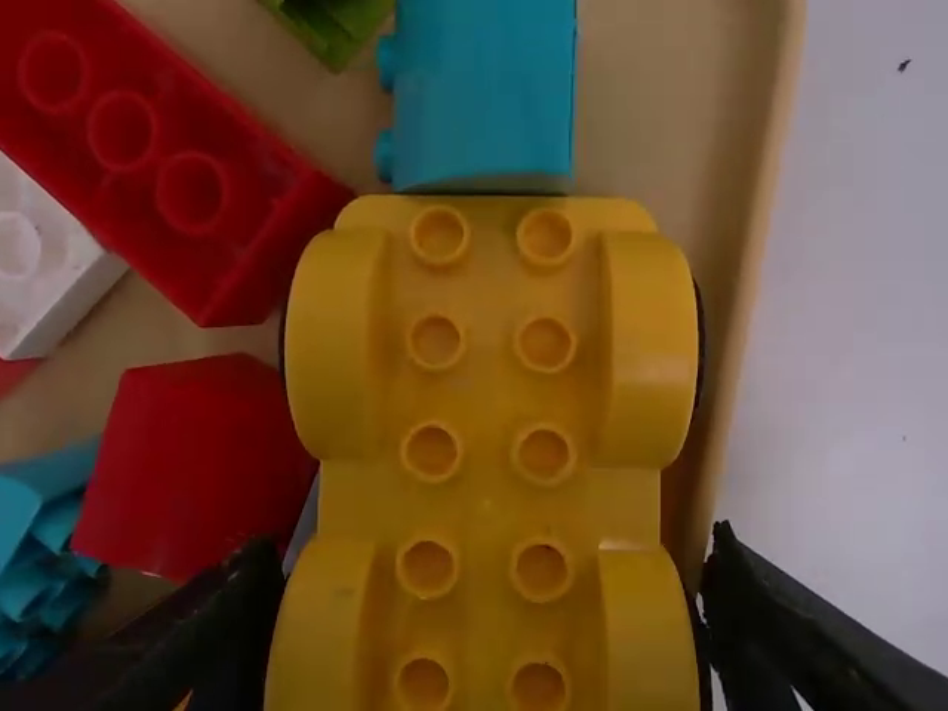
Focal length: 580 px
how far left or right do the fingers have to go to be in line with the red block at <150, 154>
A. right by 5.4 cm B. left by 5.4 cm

B. left by 5.4 cm

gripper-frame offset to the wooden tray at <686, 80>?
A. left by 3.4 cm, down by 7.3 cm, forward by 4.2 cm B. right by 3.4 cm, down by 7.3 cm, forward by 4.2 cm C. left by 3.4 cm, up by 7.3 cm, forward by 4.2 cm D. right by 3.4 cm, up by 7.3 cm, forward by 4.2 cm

D. right by 3.4 cm, up by 7.3 cm, forward by 4.2 cm

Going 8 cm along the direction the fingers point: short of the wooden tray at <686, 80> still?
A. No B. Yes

A. No

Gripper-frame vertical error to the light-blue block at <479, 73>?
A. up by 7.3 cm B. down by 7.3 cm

A. up by 7.3 cm

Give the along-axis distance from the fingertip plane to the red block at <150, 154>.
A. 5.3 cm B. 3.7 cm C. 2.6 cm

C. 2.6 cm

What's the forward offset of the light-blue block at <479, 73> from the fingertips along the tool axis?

1.8 cm

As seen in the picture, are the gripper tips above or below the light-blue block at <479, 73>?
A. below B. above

A. below

